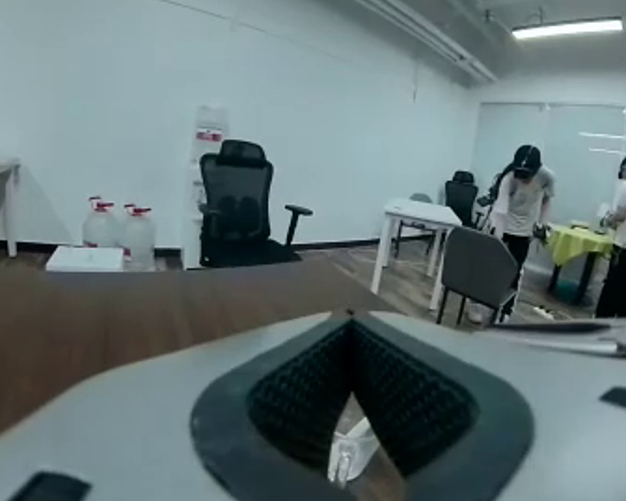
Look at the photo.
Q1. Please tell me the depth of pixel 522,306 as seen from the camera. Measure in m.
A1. 2.383

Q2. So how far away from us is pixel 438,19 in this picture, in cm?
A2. 274.0

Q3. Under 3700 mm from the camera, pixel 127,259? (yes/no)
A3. Yes.

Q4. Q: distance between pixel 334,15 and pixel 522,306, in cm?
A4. 368.8

